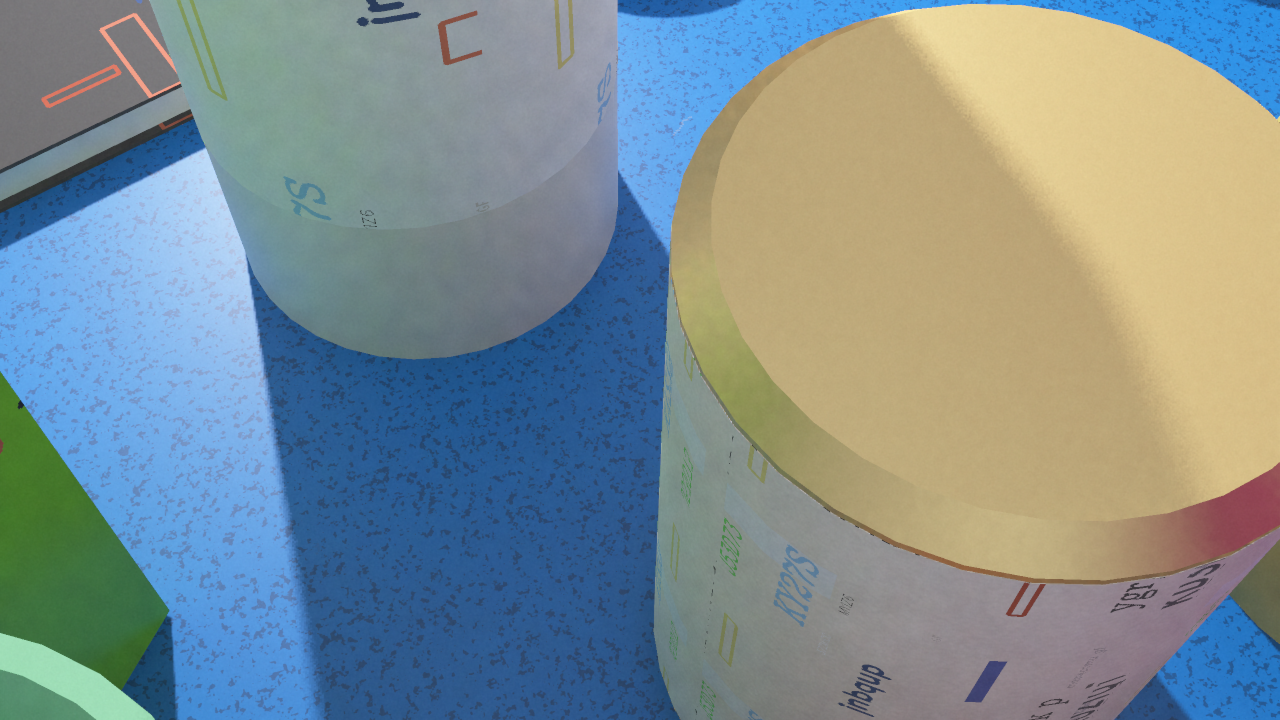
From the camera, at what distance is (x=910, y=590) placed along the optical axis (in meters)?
0.137

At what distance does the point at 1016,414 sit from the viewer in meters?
0.133

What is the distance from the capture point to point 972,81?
156 millimetres

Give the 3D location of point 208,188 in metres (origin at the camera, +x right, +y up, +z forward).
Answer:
(-0.088, 0.035, 0.288)

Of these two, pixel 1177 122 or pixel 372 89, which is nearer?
pixel 1177 122

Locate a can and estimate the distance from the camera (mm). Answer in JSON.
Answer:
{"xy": [965, 373], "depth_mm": 136}

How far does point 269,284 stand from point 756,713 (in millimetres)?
131

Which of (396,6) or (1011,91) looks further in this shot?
(396,6)

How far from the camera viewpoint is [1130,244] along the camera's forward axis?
14.4 cm

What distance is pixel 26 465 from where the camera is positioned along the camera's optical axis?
185 millimetres

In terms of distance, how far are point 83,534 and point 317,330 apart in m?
0.073

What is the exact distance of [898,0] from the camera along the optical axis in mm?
319

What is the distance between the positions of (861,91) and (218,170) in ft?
0.435

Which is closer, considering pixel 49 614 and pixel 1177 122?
pixel 1177 122

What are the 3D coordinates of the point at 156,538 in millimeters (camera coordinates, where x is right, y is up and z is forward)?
(-84, -31, 246)

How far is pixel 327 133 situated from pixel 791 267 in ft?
0.320

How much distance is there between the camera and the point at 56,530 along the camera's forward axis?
0.197 meters

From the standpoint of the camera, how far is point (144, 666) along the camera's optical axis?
0.234m
